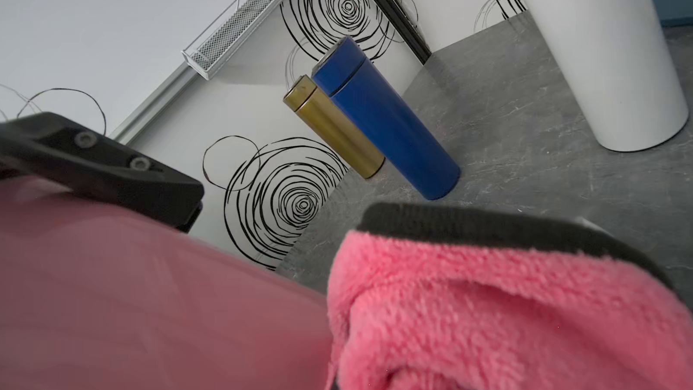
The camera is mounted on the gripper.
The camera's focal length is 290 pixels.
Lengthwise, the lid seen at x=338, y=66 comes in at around 0.059 meters.
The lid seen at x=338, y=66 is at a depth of 0.312 meters.
